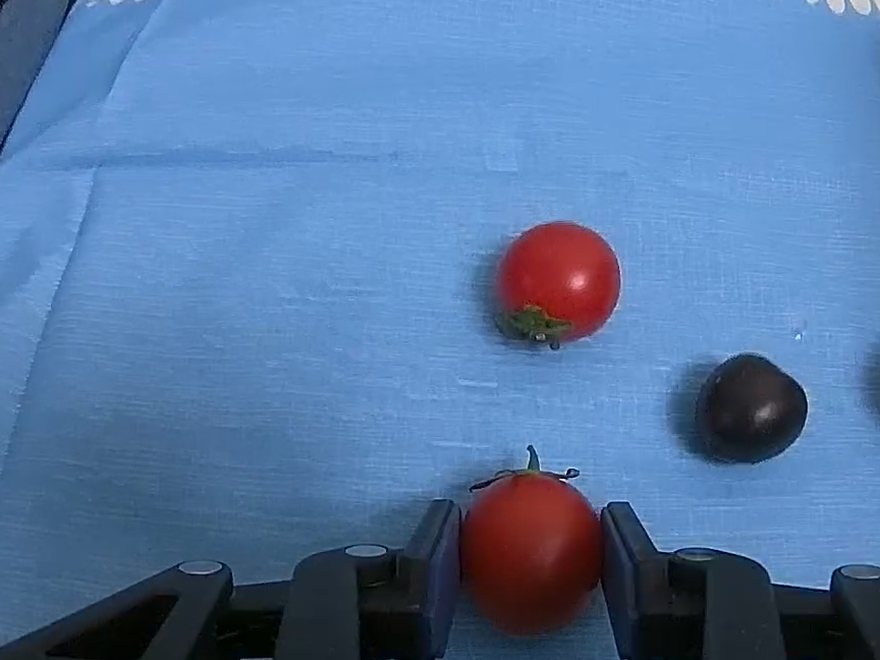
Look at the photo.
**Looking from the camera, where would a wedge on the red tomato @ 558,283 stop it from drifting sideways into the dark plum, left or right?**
Right

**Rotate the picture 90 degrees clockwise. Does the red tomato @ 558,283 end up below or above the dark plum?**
Above

